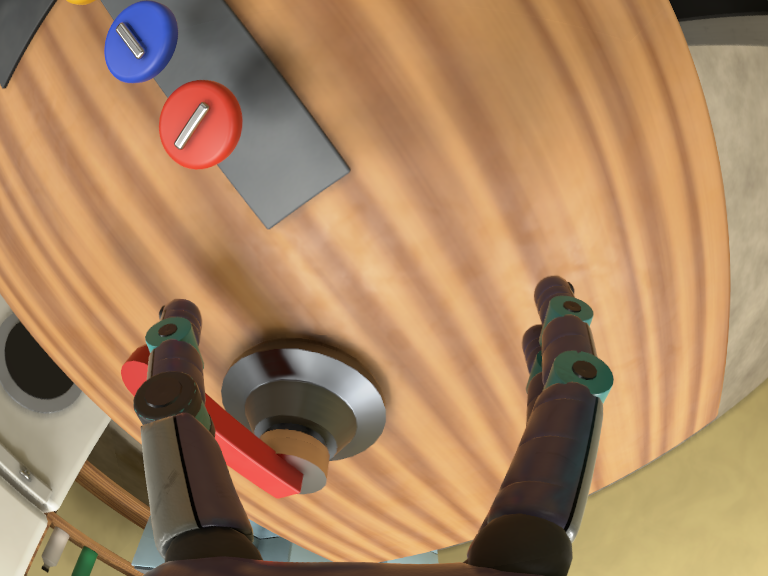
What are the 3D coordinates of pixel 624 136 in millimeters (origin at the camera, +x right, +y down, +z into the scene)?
(171, -107, 204)

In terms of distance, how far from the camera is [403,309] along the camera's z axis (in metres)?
0.271

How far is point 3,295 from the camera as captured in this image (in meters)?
0.268

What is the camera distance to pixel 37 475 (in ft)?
2.193

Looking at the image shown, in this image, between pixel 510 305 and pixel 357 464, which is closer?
pixel 510 305

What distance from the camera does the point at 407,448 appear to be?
0.353m

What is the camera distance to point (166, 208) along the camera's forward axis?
0.231 metres

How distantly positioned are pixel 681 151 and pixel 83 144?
46.9 centimetres

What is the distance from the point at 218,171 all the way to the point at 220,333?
0.135m

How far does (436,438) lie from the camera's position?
1.134 ft

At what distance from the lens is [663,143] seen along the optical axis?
20.3cm

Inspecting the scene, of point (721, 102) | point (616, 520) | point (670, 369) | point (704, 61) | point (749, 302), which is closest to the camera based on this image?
point (670, 369)

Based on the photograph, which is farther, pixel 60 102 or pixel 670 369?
pixel 670 369

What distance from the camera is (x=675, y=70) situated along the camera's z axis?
17.4 centimetres

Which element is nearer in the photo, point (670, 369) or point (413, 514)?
point (670, 369)

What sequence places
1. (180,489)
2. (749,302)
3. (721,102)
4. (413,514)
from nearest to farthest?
(180,489) → (413,514) → (721,102) → (749,302)

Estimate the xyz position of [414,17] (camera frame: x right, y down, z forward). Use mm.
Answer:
(18, -161, 175)

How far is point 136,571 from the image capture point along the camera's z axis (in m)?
1.118

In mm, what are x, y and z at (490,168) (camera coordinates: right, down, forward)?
(69, -77, 220)

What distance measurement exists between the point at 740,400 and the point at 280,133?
3014mm

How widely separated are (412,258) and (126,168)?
0.740 feet

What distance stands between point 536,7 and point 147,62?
22.3cm

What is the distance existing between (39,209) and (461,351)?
406mm
